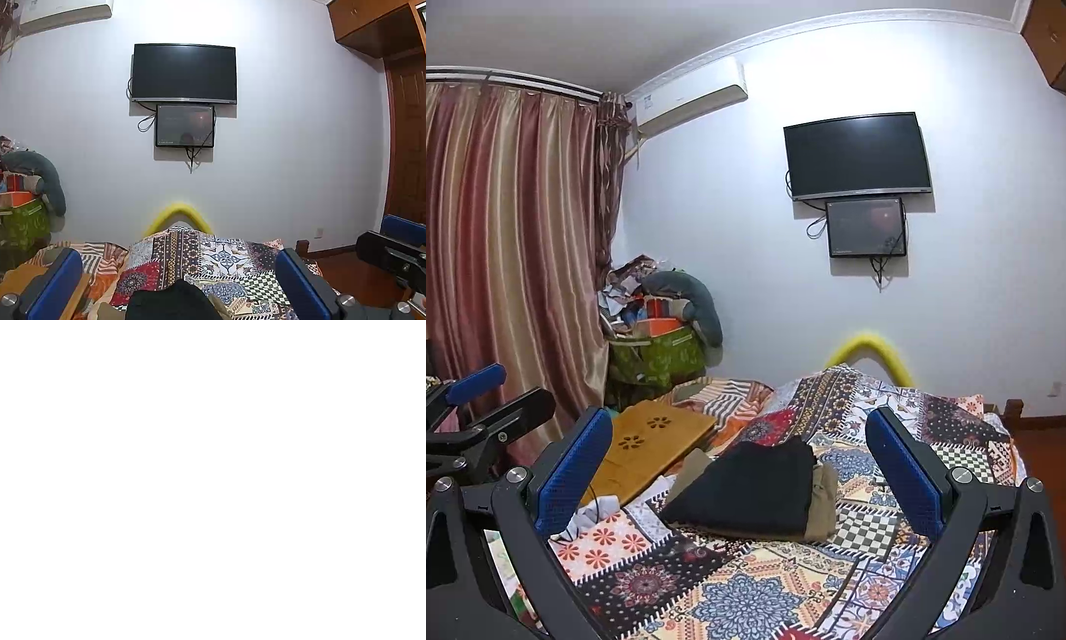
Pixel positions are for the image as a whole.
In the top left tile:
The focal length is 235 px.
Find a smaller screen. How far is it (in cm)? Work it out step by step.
Location: (185, 125)
Opposite edges: (155, 125), (214, 126)
Span in pixels = √((214 - 155)² + (126 - 125)²) = 59 px
True span ≈ 38.5 cm
Distance from the camera = focal length × true span / span in pixels = 235 × 38.5 / 59 = 153.3 cm
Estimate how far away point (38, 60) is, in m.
1.428
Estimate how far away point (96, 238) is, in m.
1.673
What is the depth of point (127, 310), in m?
0.483
